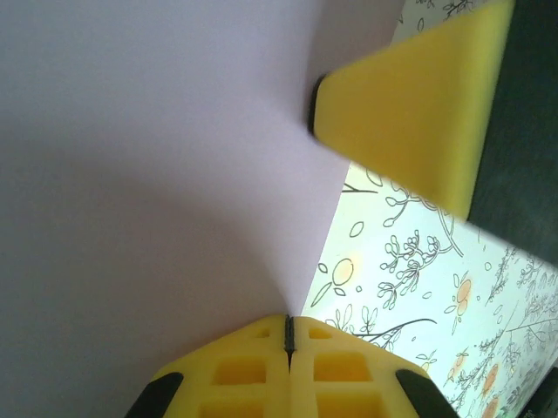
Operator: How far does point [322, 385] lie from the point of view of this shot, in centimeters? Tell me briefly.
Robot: The distance from the camera to point [322, 385] is 6.0 cm.
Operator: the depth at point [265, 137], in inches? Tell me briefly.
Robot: The depth of point [265, 137] is 3.0 in.
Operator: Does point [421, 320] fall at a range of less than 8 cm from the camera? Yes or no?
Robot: no
